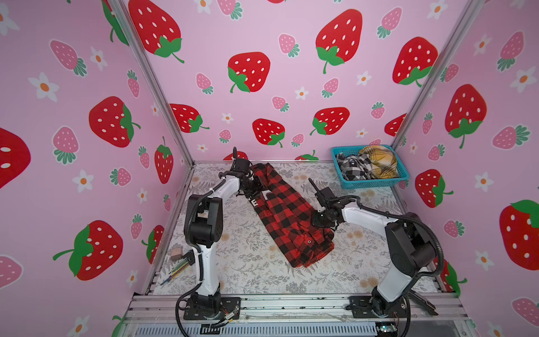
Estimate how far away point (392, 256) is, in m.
0.51
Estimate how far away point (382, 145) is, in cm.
116.8
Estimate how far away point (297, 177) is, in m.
1.16
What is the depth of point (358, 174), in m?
1.05
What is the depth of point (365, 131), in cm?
111.9
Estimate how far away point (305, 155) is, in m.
1.24
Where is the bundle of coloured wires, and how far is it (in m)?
(177, 270), 0.829 m
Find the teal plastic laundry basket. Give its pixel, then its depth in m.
(358, 166), 1.086 m
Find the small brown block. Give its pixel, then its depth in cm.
(176, 253), 86.4 cm
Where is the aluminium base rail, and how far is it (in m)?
(144, 316), 0.741 m
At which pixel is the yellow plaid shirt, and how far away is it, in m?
(383, 162), 1.088 m
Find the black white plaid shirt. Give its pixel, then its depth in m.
(353, 167), 1.071 m
